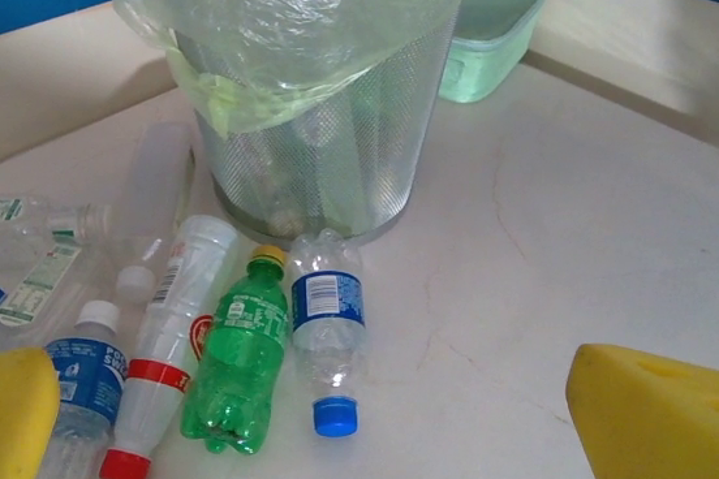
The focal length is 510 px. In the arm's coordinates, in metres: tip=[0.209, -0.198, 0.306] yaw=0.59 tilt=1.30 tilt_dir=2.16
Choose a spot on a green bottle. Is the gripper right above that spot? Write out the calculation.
Green bottle: pixel (237, 359)
Going straight down, the gripper lands: below the image
Error right in the image ≈ -0.050 m
Error up in the image ≈ 0.138 m
Image right, in the arm's axes = (cos(yaw), sin(yaw)) = (cos(0.59), sin(0.59)) = (0.831, 0.556)
Image up, in the arm's axes = (-sin(yaw), cos(yaw)) = (-0.556, 0.831)
Move = error right × image right + error up × image up = -0.050 × (0.831, 0.556) + 0.138 × (-0.556, 0.831) = (-0.118, 0.087) m
Goal = tip + move = (0.209, -0.198) + (-0.118, 0.087) = (0.091, -0.111) m
Length of the move = √((-0.118)² + 0.087²) = 0.147 m
Lined up (within 0.02 m)? 0.147 ≥ 0.02, so no
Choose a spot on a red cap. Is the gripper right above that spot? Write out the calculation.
Red cap: pixel (125, 469)
Going straight down, the gripper lands: below the image
Error right in the image ≈ -0.120 m
Error up in the image ≈ 0.078 m
Image right, in the arm's axes = (cos(yaw), sin(yaw)) = (cos(0.59), sin(0.59)) = (0.831, 0.556)
Image up, in the arm's axes = (-sin(yaw), cos(yaw)) = (-0.556, 0.831)
Move = error right × image right + error up × image up = -0.120 × (0.831, 0.556) + 0.078 × (-0.556, 0.831) = (-0.143, -0.002) m
Goal = tip + move = (0.209, -0.198) + (-0.143, -0.002) = (0.066, -0.200) m
Length of the move = √((-0.143)² + (-0.002)²) = 0.143 m
Lined up (within 0.02 m)? 0.143 ≥ 0.02, so no
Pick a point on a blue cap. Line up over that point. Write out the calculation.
Blue cap: pixel (335, 418)
Going straight down, the gripper lands: below the image
Error right in the image ≈ 0.016 m
Error up in the image ≈ 0.107 m
Image right, in the arm's axes = (cos(yaw), sin(yaw)) = (cos(0.59), sin(0.59)) = (0.831, 0.556)
Image up, in the arm's axes = (-sin(yaw), cos(yaw)) = (-0.556, 0.831)
Move = error right × image right + error up × image up = 0.016 × (0.831, 0.556) + 0.107 × (-0.556, 0.831) = (-0.046, 0.098) m
Goal = tip + move = (0.209, -0.198) + (-0.046, 0.098) = (0.163, -0.100) m
Length of the move = √((-0.046)² + 0.098²) = 0.108 m
Lined up already (within 0.02 m)? 0.108 ≥ 0.02, so no
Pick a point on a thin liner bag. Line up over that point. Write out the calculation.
Thin liner bag: pixel (276, 14)
Going straight down, the gripper lands: below the image
Error right in the image ≈ -0.018 m
Error up in the image ≈ 0.231 m
Image right, in the arm's axes = (cos(yaw), sin(yaw)) = (cos(0.59), sin(0.59)) = (0.831, 0.556)
Image up, in the arm's axes = (-sin(yaw), cos(yaw)) = (-0.556, 0.831)
Move = error right × image right + error up × image up = -0.018 × (0.831, 0.556) + 0.231 × (-0.556, 0.831) = (-0.143, 0.182) m
Goal = tip + move = (0.209, -0.198) + (-0.143, 0.182) = (0.066, -0.016) m
Length of the move = √((-0.143)² + 0.182²) = 0.231 m
Lined up already (within 0.02 m)? 0.231 ≥ 0.02, so no
